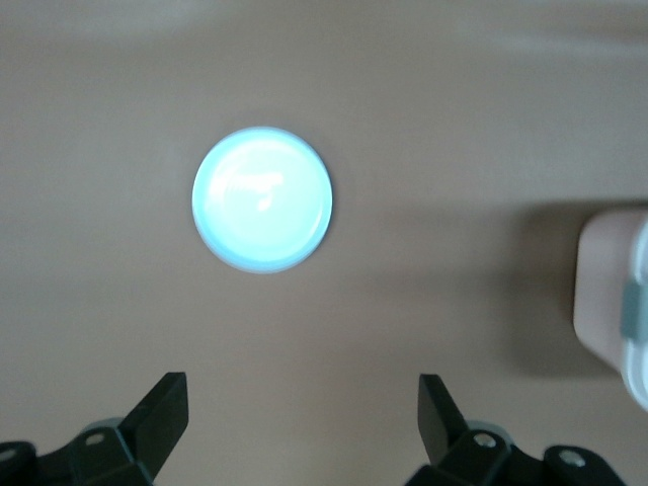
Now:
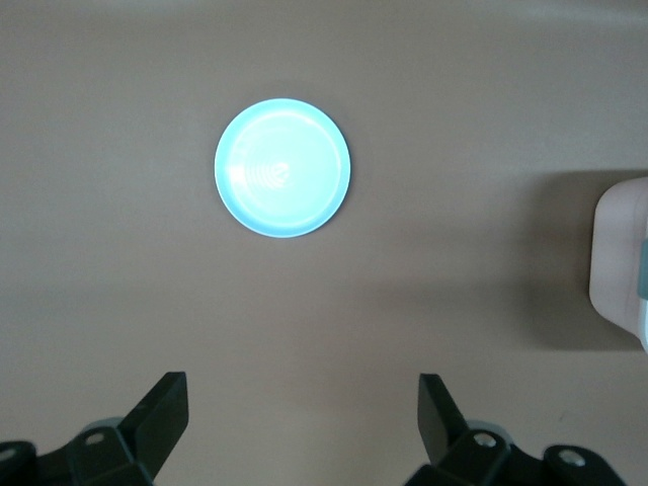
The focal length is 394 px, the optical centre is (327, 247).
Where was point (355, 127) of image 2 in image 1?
[338, 154]
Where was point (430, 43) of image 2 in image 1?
[413, 70]
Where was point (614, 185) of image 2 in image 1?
[597, 214]
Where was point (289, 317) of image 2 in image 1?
[271, 346]
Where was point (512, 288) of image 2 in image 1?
[496, 316]
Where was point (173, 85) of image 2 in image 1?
[151, 111]
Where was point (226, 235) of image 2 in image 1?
[206, 264]
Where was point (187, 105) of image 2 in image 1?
[165, 132]
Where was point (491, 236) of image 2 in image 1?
[475, 265]
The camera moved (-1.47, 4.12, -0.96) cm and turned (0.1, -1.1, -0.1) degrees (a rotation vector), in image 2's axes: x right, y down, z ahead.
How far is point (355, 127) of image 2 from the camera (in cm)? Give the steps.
Same point in image 1: (338, 154)
Lens distortion: small
With the camera's turn undone = (338, 154) rotated by (-0.1, 1.1, 0.1) degrees = (346, 155)
Shift in y = 155 − 127 = 28 px
Pixels from centre = 155 − 247 = -92 px
Depth = (focal length × move down − pixels from centre × move ahead) / shift = (394 × 4.12 − (-92) × (-0.96)) / 28 = (1623.28 − 88.32) / 28 = 1534.96 / 28 = 54.8 cm
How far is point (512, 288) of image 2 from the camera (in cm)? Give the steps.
Same point in image 1: (496, 316)
Lens distortion: small
With the camera's turn undone = (496, 316) rotated by (-0.1, 1.1, 0.1) degrees = (505, 318)
Shift in y = 318 − 288 = 30 px
Pixels from centre = 318 − 247 = 71 px
Depth = (focal length × move down − pixels from centre × move ahead) / shift = (394 × 4.12 − 71 × (-0.96)) / 30 = (1623.28 − (-68.16)) / 30 = 1691.44 / 30 = 56.4 cm
